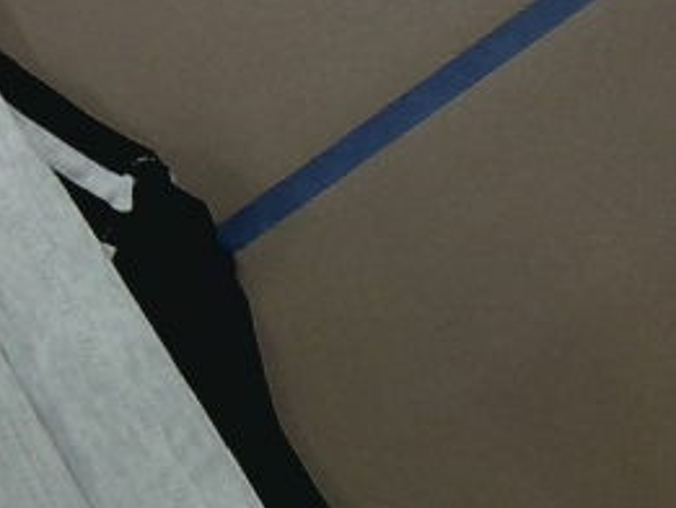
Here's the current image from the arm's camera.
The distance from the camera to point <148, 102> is 15.1 in.
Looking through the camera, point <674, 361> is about 12.9 in away.
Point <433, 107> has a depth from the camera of 14.1 in.
